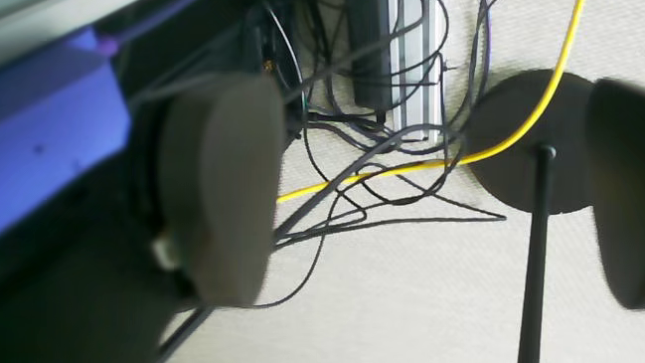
depth from camera for the surface at <458, 51>
Answer in meters. Just the number. -> 0.723
Quick one: the surface at <250, 338> or the surface at <487, 280>, which is farther out from the camera? -> surface at <250, 338>
depth of the surface at <62, 60>
Answer in meters. Just the number. -> 0.167
Give me the range from the camera to the surface at <303, 25>. Answer in meters. Just the number. -> 0.775
Tell me the distance from the viewpoint to the surface at <391, 250>. Answer in meters. Just the number. -> 1.027
Depth to the surface at <348, 158>, please. Answer in meters. Just the number. -> 0.894
Estimate how far the surface at <487, 280> lies from the surface at <391, 250> in the physical scene. Answer in meters. Just the number. -> 0.188
